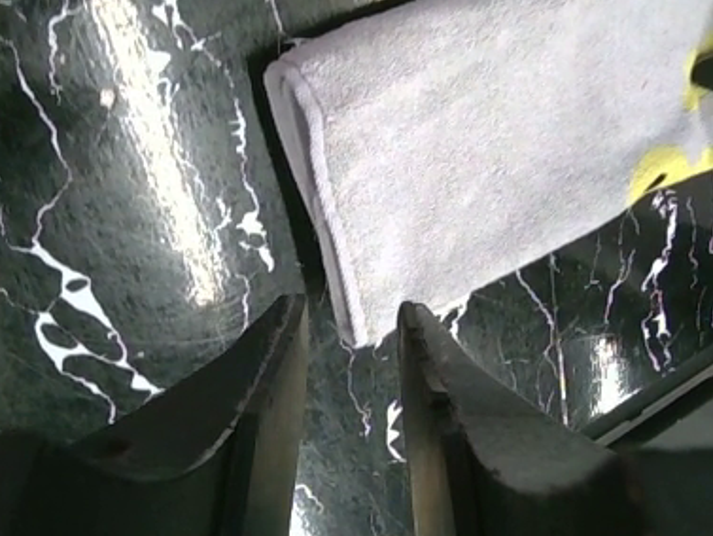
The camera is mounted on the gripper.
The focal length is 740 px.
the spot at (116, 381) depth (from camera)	0.277 metres
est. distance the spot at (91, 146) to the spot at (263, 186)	0.065 metres
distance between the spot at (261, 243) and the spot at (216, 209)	0.024 metres
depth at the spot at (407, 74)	0.270 metres
